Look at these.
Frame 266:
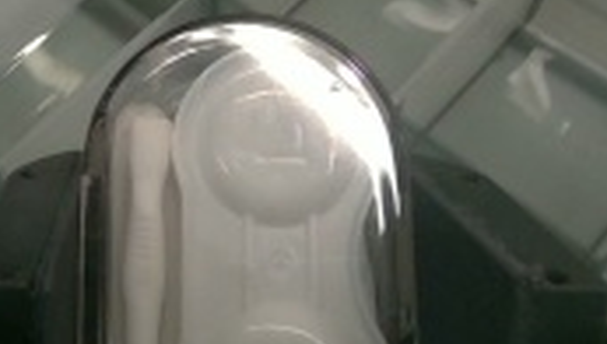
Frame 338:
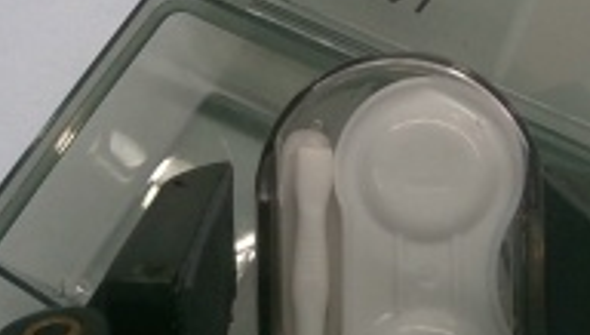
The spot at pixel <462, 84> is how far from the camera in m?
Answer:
0.083
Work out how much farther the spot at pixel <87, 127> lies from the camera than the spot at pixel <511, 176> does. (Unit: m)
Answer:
0.057
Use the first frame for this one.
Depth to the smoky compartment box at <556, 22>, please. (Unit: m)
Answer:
0.210
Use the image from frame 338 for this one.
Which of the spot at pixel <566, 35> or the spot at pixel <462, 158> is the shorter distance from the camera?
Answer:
spot at pixel <462, 158>
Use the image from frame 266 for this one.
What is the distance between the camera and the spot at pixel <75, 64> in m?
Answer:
0.201
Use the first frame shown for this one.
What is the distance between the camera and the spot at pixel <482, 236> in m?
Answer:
0.080
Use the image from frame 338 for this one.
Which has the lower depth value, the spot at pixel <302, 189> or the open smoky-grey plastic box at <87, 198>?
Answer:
spot at pixel <302, 189>
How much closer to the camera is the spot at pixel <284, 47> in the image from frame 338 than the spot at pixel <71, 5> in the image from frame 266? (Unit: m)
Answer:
0.066
